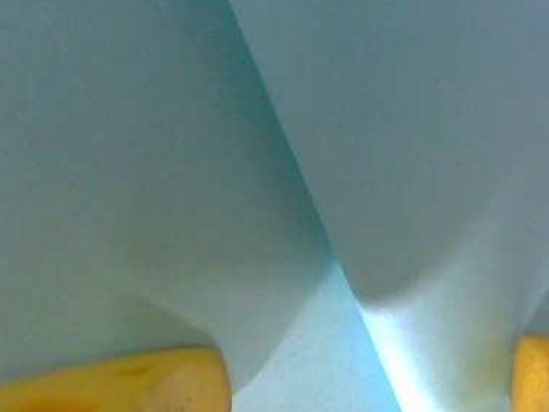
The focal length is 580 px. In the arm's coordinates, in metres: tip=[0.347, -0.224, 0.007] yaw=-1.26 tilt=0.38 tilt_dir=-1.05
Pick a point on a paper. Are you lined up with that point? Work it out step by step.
Paper: pixel (102, 198)
Going straight down, the gripper lands at: (356, 362)
Offset right in the image ≈ -0.034 m
Offset up in the image ≈ 0.032 m
Image right, in the arm's axes = (cos(yaw), sin(yaw)) = (cos(-1.26), sin(-1.26)) = (0.306, -0.952)
Image up, in the arm's axes = (-sin(yaw), cos(yaw)) = (0.952, 0.306)
Move = offset right × image right + offset up × image up = -0.034 × (0.306, -0.952) + 0.032 × (0.952, 0.306) = (0.020, 0.042) m
Goal = tip + move = (0.347, -0.224) + (0.020, 0.042) = (0.367, -0.182) m
Distance to move = √(0.020² + 0.042²) = 0.047 m
Lined up (within 0.02 m)? 0.047 ≥ 0.02, so no
